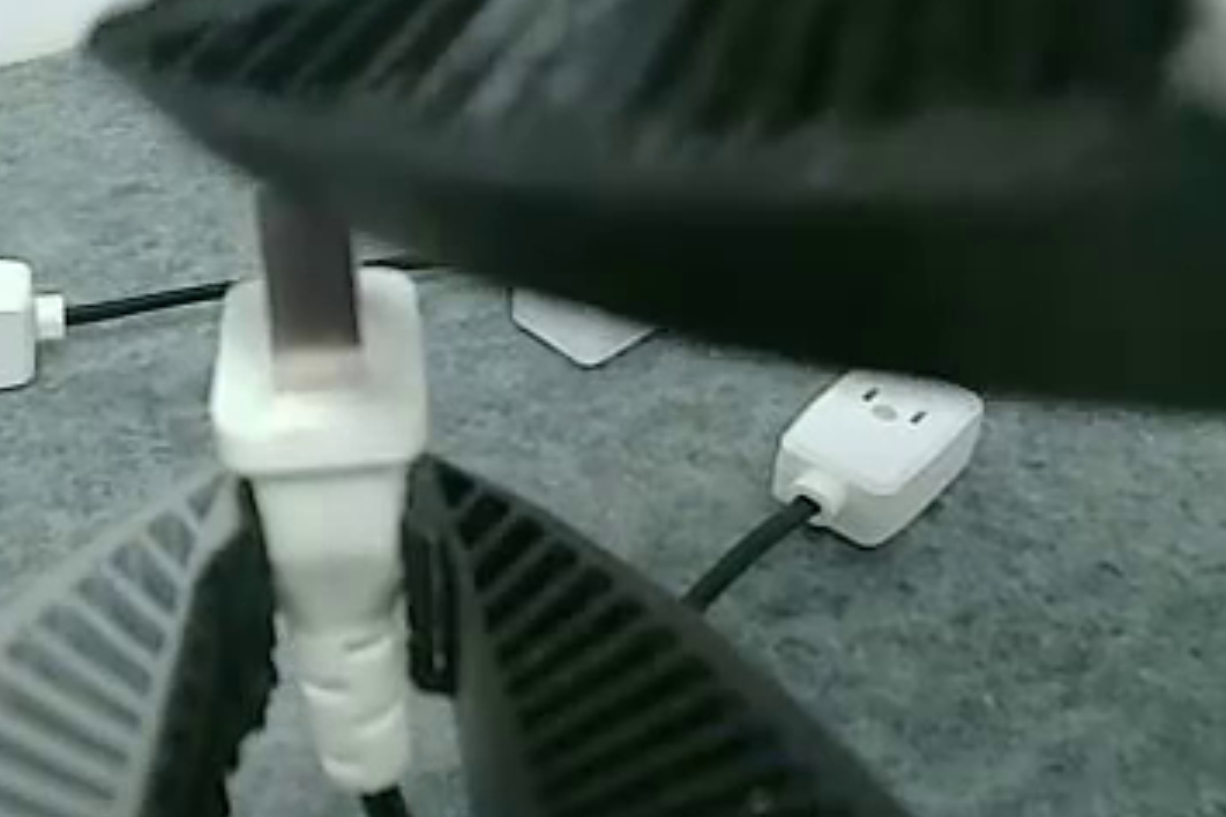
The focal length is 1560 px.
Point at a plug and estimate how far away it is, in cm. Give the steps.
Position in the image: (871, 451)
Edge pixels: (821, 393), (929, 501)
Size in pixels = √((929 - 821)² + (501 - 393)²) = 153 px
Real size ≈ 3.3 cm
Depth = focal length · real size / size in pixels = 1560 · 3.3 / 153 = 33.6 cm
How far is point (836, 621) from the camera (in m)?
0.329
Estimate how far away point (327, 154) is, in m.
0.076
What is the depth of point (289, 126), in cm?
7.8
